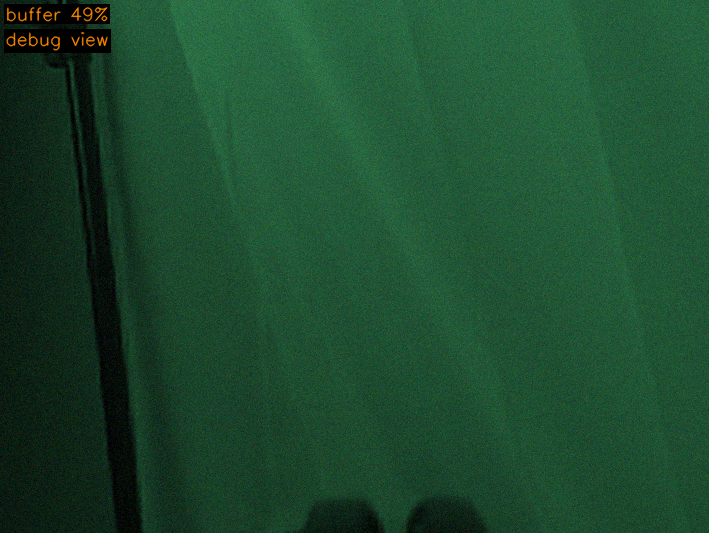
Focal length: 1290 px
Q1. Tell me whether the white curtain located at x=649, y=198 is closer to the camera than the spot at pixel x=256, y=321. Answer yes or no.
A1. Yes

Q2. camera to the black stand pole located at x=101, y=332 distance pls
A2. Roughly 102.3 cm

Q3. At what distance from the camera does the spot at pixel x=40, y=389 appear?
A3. Roughly 123.4 cm

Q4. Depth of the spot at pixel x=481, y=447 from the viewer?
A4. Roughly 92.8 cm

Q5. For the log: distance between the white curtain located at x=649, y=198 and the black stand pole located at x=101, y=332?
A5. Roughly 43.9 cm

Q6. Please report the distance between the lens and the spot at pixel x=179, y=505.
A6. Roughly 101.8 cm

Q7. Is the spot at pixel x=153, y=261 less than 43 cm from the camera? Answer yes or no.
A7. No

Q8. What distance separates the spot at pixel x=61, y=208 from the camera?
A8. Roughly 120.6 cm

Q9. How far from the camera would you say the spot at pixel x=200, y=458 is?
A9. Roughly 101.4 cm

